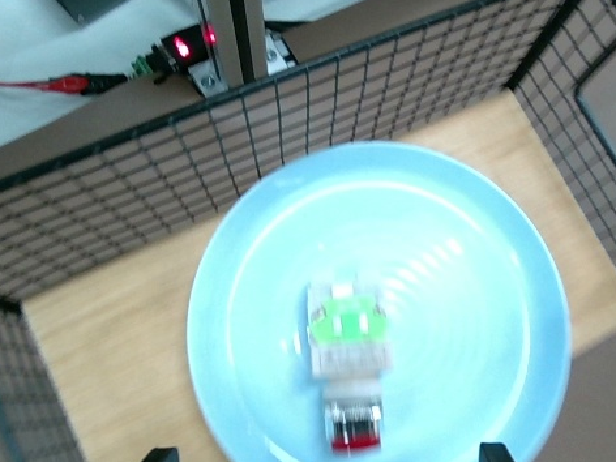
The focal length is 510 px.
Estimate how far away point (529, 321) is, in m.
0.269
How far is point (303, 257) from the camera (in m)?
0.260
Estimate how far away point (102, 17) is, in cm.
45.8
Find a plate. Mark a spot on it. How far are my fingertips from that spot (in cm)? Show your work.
Where the fingertips would meet: pixel (332, 456), depth: about 16.4 cm
Plate: pixel (460, 262), depth: about 27.1 cm
Ahead = object depth - fingertip depth = 27.1 - 16.4 = 10.7 cm
Right of the fingertips: about 6.2 cm
Down from the fingertips: about -6.4 cm
Total distance = sqrt(ahead^2 + right^2 + down^2) = sqrt(10.7^2 + 6.2^2 + (-6.4)^2) = 13.9 cm
